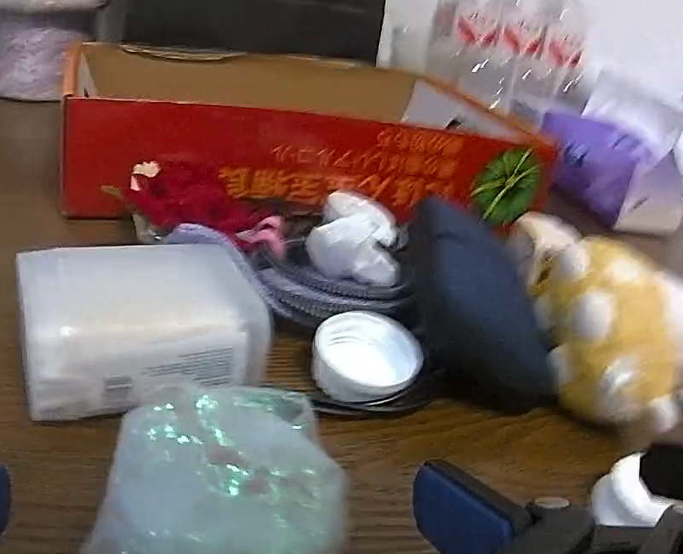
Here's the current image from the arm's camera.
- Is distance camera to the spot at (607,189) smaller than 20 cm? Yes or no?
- No
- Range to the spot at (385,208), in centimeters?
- 39.1 cm
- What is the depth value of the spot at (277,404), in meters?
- 0.145 m
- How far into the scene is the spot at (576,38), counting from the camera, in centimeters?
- 72.7 cm
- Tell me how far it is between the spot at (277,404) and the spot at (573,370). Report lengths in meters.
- 0.154 m
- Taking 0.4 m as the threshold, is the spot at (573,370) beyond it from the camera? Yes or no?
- No
